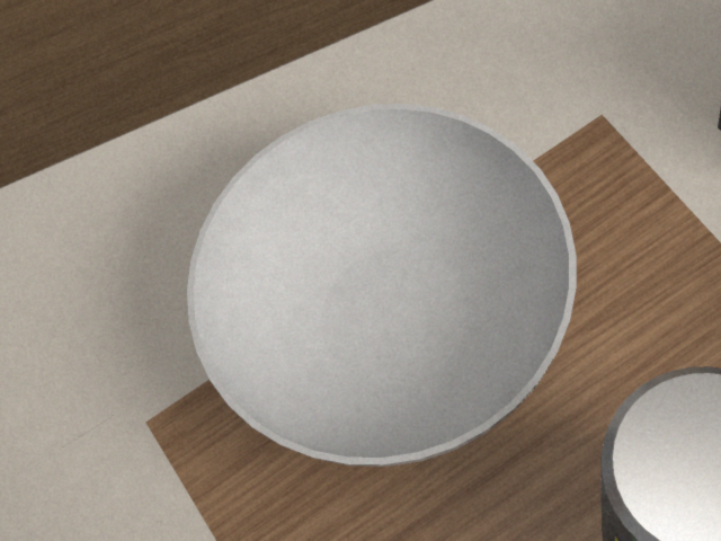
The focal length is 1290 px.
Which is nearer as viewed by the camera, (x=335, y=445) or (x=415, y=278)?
(x=335, y=445)

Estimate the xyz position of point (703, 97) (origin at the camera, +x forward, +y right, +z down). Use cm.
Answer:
(63.9, 16.9, -8.5)

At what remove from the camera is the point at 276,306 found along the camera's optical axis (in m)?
0.619

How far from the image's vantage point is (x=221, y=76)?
63.45 inches

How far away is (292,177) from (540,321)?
0.138 metres

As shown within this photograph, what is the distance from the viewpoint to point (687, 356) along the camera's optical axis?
586 millimetres

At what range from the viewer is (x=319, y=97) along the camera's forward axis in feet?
2.221

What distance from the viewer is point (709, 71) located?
2.113ft

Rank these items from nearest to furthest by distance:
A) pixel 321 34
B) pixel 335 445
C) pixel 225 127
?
pixel 335 445
pixel 225 127
pixel 321 34

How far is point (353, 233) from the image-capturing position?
0.633 metres

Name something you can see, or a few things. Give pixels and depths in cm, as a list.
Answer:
- bowl (382,284): 62.2 cm

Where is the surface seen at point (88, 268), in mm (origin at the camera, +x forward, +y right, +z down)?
(658, -140, -1)

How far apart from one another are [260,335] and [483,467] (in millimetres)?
121

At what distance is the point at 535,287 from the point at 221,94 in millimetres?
210

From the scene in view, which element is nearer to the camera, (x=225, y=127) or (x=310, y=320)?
(x=310, y=320)

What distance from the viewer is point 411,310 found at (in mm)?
614

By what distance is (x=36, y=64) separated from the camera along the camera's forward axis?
1.669 m

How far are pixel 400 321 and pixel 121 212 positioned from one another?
16.4cm
